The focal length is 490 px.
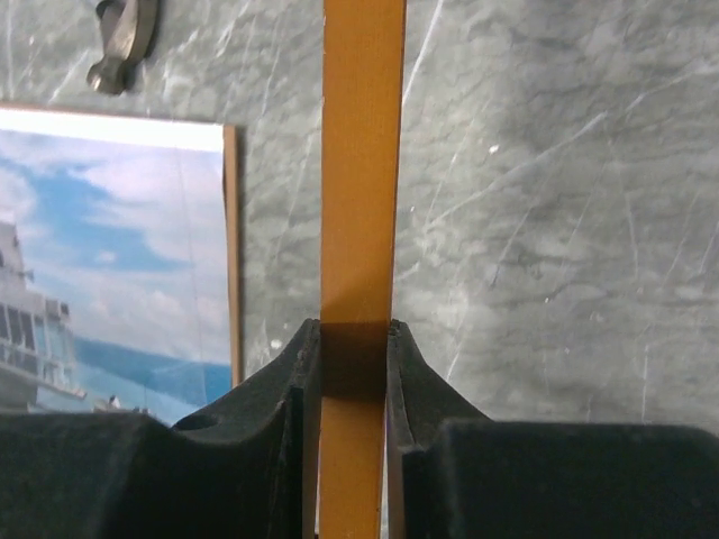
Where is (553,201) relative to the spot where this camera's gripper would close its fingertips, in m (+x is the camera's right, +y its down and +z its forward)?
(0.085, -0.048, 0.061)

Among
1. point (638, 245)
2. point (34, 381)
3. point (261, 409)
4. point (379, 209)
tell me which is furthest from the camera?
point (34, 381)

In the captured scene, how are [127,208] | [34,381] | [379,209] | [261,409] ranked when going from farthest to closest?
[34,381]
[127,208]
[379,209]
[261,409]

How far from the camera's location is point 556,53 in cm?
19.6

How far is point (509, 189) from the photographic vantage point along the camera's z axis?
0.217 metres

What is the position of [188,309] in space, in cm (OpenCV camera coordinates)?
(-11.2, 2.6, 32.3)

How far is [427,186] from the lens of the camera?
234mm

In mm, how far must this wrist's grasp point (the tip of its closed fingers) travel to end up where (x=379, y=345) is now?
17

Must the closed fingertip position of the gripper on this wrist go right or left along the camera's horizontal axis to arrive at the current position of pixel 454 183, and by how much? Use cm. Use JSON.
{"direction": "right", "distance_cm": 4.5}

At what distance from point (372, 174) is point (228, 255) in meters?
0.191

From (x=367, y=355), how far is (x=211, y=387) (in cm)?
22.8

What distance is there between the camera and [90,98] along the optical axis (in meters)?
0.320

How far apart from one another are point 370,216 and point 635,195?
0.433ft

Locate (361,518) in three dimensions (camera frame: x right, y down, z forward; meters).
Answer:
(0.001, 0.077, 0.151)

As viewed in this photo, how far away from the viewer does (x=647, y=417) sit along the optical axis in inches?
8.44

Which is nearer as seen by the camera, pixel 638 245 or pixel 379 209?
pixel 379 209

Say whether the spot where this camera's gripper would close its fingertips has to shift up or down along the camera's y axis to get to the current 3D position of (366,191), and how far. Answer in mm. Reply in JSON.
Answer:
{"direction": "up", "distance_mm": 38}

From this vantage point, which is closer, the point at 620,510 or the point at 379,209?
the point at 620,510

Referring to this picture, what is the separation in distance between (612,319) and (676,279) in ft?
0.100

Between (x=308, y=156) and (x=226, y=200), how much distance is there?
6.0cm

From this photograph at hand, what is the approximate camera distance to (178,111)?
0.290 m

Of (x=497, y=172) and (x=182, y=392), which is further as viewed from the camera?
(x=182, y=392)

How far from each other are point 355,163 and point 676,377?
0.582 feet

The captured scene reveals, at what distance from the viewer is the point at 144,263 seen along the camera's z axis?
0.330 metres

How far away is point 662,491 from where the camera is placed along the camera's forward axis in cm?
3.0

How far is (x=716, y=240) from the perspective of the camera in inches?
7.35

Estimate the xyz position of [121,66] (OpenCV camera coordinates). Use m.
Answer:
(-0.139, -0.119, 0.289)
